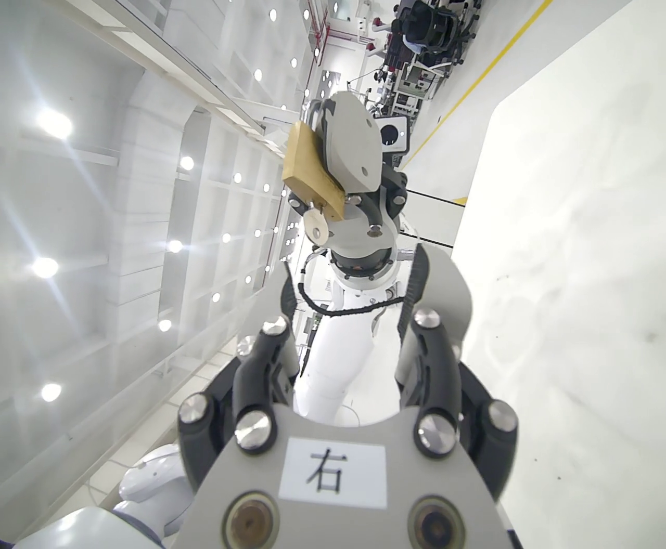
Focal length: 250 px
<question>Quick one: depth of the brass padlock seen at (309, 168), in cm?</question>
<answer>Maybe 11.7 centimeters.</answer>
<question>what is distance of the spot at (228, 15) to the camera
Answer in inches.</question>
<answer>Depth: 131.5 inches.</answer>
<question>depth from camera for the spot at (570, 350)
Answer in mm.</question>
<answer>I'd say 232 millimeters.</answer>
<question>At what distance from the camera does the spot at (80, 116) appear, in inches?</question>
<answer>Looks like 90.6 inches.</answer>
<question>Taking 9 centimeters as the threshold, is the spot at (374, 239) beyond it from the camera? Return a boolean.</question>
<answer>true</answer>
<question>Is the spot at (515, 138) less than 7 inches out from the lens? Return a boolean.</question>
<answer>false</answer>
